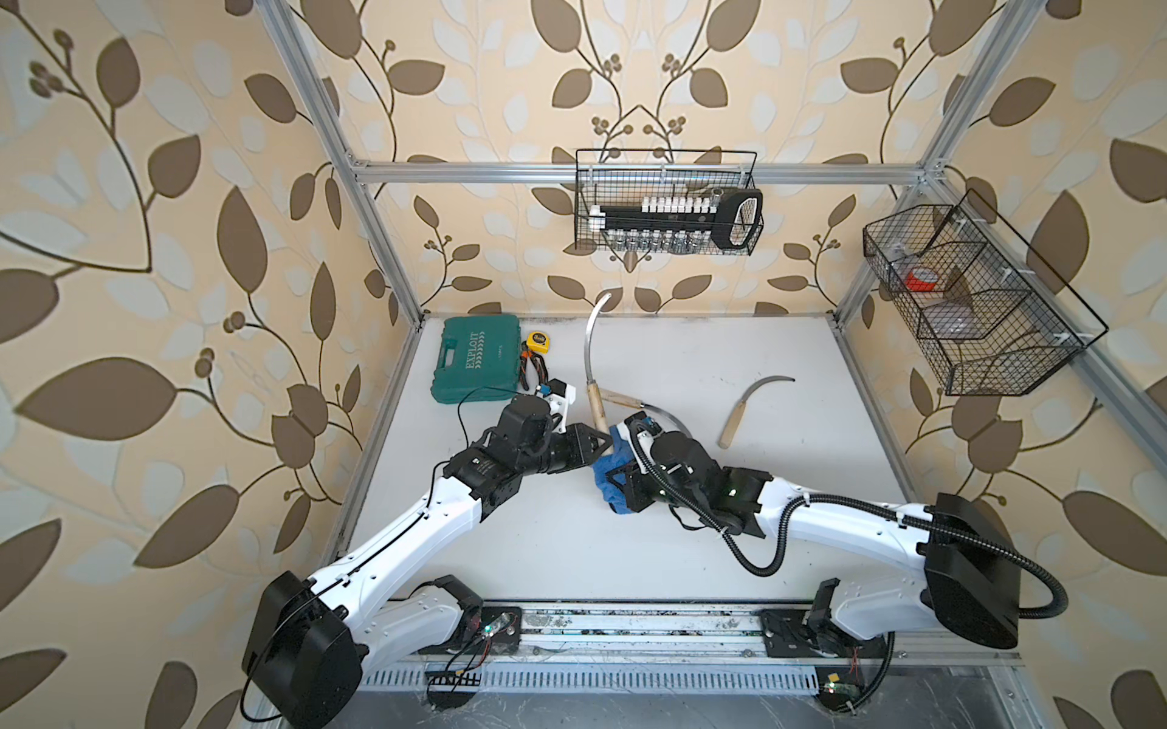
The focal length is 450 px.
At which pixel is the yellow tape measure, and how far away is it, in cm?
(538, 341), 115.1 cm
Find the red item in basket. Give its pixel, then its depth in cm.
(912, 283), 82.5 cm
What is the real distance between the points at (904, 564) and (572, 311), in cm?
95.2
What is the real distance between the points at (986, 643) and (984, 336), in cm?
52.7
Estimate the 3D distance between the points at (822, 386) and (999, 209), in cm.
47.8
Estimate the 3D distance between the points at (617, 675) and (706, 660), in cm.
14.7
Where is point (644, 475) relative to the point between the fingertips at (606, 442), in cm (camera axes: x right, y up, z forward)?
5.9, -3.8, -7.4
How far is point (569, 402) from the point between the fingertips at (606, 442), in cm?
10.2
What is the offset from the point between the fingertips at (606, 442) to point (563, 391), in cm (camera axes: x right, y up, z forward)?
-7.1, 9.1, -3.7
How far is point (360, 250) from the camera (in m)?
1.051
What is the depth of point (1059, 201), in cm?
67.5
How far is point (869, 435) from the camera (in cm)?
100.8
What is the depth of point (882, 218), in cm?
84.8
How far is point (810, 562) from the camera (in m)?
0.825
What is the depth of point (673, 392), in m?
1.065
